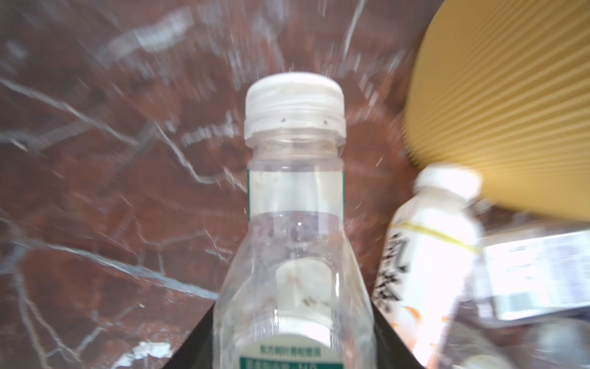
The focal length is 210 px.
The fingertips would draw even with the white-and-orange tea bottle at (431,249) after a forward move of five centimetres.
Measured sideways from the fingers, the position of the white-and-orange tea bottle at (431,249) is ten centimetres right.
